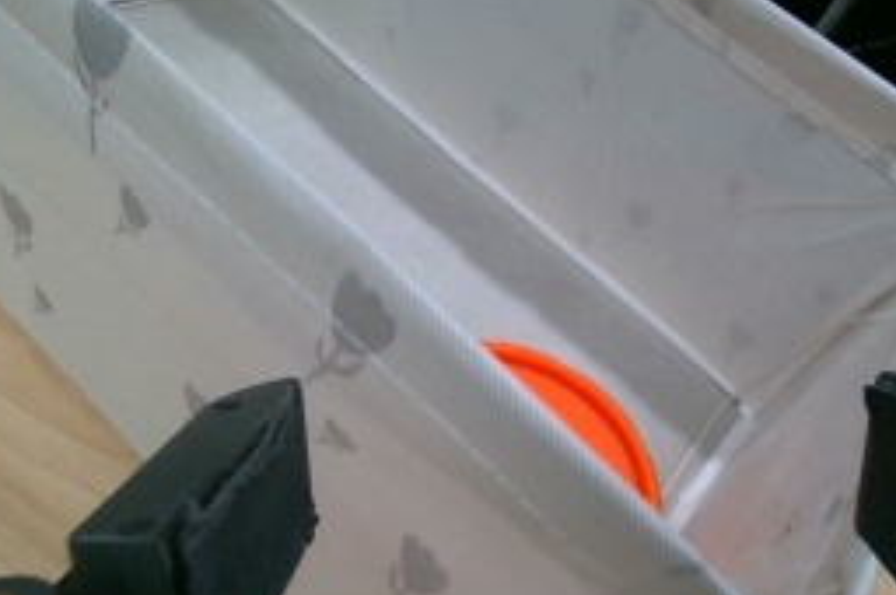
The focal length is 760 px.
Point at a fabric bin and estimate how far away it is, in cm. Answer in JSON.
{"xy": [358, 145], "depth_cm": 46.6}
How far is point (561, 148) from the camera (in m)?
0.453
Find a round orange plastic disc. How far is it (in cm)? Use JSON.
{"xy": [558, 383], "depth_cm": 41.5}
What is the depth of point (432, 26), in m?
0.462
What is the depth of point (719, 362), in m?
0.455
